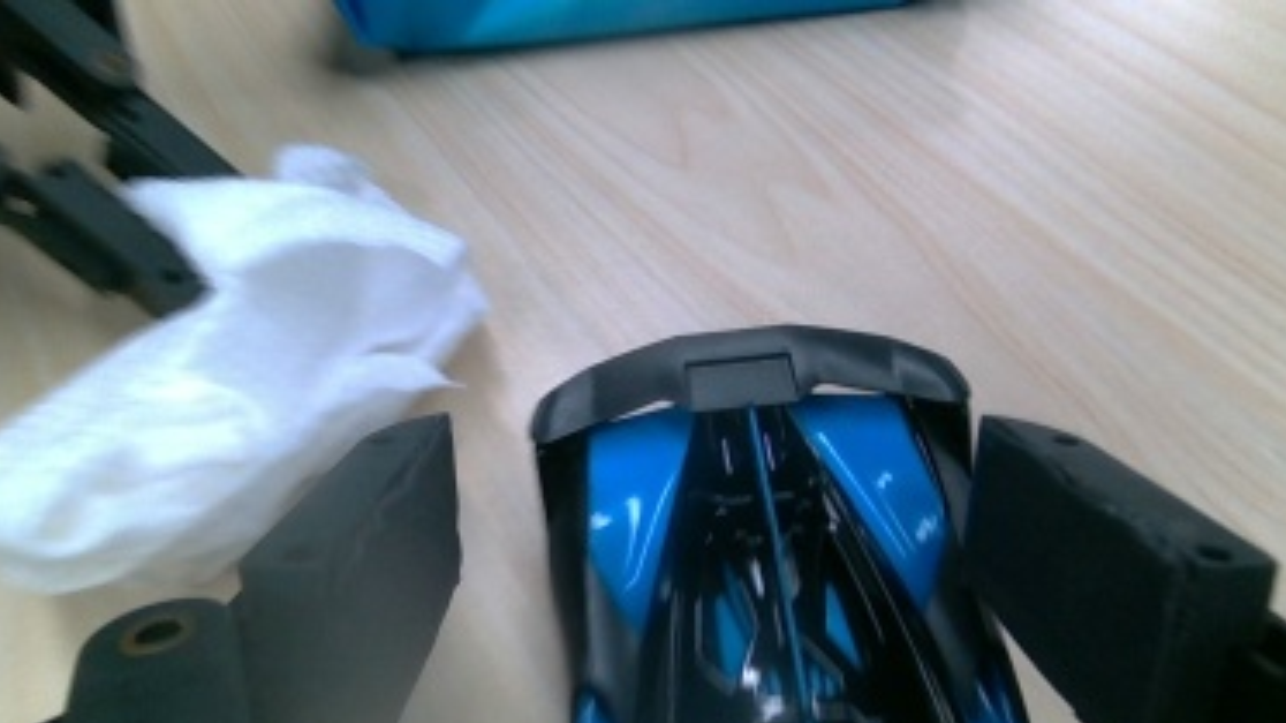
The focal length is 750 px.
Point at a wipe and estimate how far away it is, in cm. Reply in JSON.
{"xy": [140, 475], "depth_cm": 12.3}
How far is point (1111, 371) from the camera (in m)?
0.154
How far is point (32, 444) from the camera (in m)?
0.122
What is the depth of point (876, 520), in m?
0.108
